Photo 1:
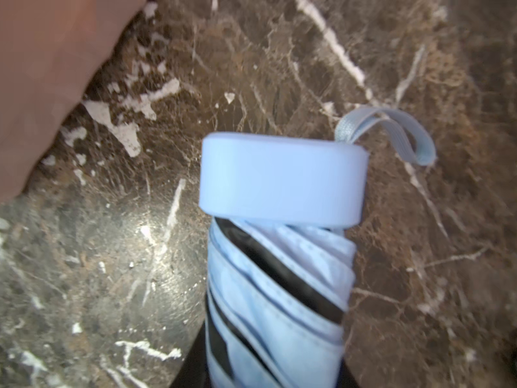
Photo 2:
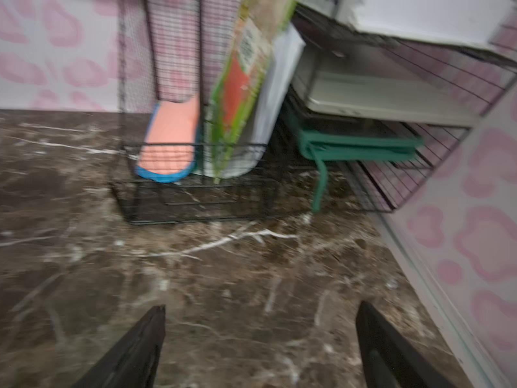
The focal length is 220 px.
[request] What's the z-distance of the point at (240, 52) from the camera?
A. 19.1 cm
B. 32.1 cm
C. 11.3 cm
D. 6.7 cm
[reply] B
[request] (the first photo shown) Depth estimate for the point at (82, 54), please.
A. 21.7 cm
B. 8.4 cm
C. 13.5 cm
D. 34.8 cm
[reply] C
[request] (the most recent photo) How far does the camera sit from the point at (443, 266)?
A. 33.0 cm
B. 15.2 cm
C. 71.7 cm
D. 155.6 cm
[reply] A
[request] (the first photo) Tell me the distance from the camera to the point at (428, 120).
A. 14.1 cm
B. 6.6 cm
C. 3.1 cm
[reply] A
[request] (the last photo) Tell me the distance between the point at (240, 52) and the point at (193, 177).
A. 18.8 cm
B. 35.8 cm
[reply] A
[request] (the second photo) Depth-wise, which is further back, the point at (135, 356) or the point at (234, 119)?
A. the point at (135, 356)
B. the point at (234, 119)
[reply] B
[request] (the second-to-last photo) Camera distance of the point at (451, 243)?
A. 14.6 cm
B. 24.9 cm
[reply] A
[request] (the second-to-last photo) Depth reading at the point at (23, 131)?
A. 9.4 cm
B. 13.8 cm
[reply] B
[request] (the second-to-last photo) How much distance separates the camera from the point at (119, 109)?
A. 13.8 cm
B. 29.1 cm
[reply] A
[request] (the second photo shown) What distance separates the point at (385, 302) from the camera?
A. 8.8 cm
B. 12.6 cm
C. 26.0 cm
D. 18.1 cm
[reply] C
